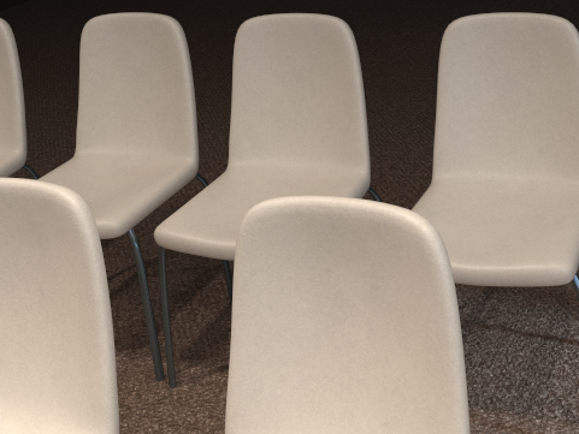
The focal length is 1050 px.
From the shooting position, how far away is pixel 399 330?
5.69 ft

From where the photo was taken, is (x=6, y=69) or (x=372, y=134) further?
(x=372, y=134)

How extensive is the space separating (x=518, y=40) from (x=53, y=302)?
1332 millimetres

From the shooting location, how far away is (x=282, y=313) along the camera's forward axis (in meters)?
1.82

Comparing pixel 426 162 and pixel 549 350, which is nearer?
pixel 549 350

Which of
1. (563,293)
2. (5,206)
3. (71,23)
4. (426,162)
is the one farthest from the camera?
(71,23)

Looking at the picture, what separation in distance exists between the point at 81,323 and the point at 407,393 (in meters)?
0.61

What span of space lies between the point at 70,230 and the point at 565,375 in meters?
1.44

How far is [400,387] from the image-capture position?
1757 millimetres

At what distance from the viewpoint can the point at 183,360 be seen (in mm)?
3111

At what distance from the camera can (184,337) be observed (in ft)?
10.6

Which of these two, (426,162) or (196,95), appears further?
(196,95)

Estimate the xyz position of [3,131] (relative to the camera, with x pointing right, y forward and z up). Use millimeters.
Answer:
(-918, 3464, 276)

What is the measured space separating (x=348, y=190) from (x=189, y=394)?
68 centimetres

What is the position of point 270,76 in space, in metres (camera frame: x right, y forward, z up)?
(-0.06, 3.01, 0.40)

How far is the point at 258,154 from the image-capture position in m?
3.06

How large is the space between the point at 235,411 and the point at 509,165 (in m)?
1.19

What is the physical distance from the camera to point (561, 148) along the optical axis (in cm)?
268

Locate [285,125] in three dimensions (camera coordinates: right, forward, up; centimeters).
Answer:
(-1, 303, 26)

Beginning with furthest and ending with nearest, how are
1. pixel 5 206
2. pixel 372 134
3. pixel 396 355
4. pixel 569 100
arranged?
pixel 372 134, pixel 569 100, pixel 5 206, pixel 396 355

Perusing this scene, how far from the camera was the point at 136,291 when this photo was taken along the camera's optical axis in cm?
352

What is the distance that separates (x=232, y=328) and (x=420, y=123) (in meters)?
2.89

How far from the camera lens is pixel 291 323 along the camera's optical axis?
183cm
